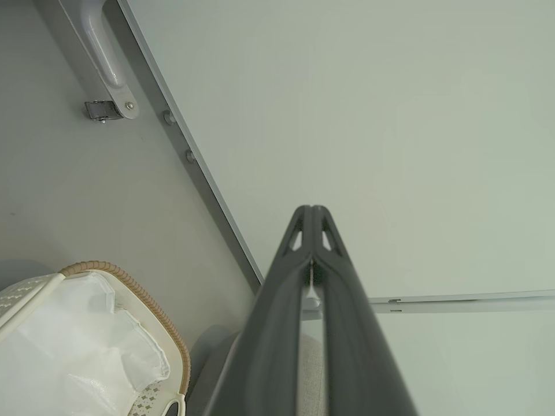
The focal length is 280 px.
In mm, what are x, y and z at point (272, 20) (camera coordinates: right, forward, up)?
(-10, 503, 346)

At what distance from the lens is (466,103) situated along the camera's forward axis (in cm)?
48.4

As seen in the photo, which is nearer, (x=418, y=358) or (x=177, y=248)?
(x=177, y=248)

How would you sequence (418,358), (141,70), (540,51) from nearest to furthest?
1. (540,51)
2. (141,70)
3. (418,358)

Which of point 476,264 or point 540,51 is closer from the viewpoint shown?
point 540,51

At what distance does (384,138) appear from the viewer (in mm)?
576

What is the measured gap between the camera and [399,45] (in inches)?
18.40

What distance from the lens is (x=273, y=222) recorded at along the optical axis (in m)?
0.795

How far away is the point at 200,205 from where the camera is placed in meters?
0.828

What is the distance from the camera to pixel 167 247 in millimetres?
700

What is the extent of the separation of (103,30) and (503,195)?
0.840 metres

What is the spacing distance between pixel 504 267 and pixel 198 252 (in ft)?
2.697

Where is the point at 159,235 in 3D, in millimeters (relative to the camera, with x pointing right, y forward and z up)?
(-271, 681, -62)

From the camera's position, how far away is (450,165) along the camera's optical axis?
56.5cm

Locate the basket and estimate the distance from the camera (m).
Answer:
(123,280), 0.418 m

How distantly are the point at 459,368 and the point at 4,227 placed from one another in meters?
1.340

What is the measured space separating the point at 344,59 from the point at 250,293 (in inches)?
31.51

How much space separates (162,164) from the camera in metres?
0.714
